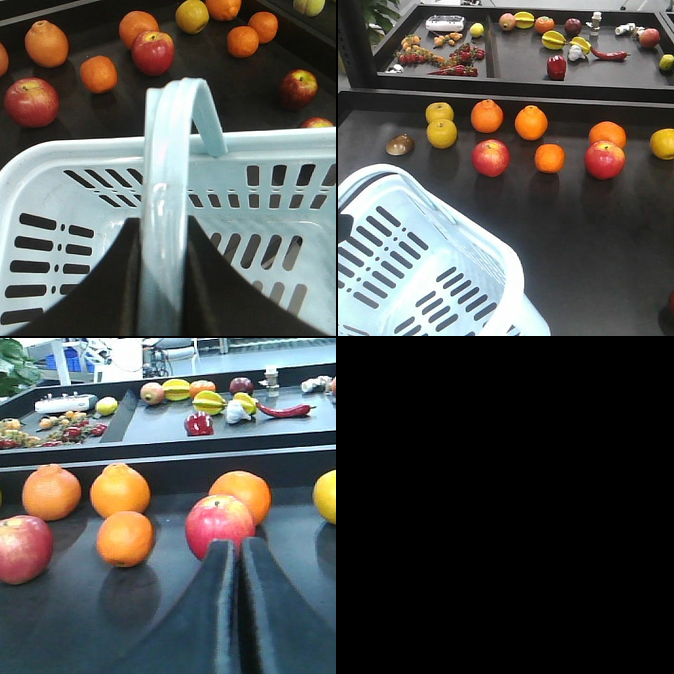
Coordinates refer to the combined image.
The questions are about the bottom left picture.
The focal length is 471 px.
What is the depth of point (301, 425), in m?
1.200
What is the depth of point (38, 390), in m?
1.689
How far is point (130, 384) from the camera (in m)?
1.648
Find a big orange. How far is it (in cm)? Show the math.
Pixel: (241, 493)
Opposite edges: (219, 476), (269, 509)
Apparent span = √((269 − 219)² + (509 − 476)²) = 60 px
True span ≈ 9.1 cm
Depth = focal length × true span ÷ apparent span = 471 × 9.1 ÷ 60 = 71.4 cm
